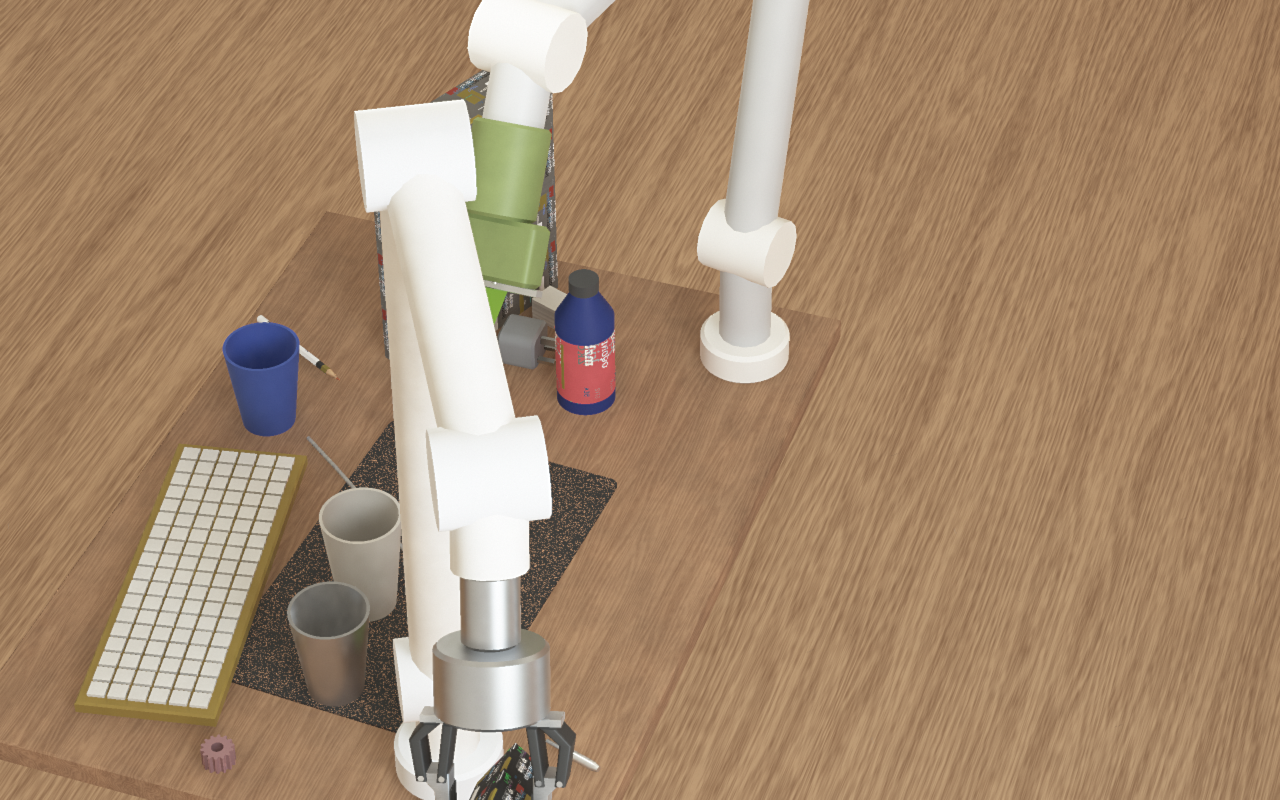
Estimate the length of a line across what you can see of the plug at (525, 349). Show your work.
Physical size ≈ 5.1 cm
Endpoints: (522, 367), (532, 318)
Apparent size = √((532 − 522)² + (367 − 318)²) = 50 px
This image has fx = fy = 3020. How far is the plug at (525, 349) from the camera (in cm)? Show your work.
Depth = focal length × physical size / apparent size = 3020 × 5.1 / 50 = 308.0 cm
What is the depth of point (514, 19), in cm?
249.9
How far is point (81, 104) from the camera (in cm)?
472.0
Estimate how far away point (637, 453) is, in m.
2.988
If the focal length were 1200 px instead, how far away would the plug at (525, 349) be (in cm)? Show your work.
Depth = focal length × physical size / apparent size = 1200 × 5.1 / 50 = 122.4 cm
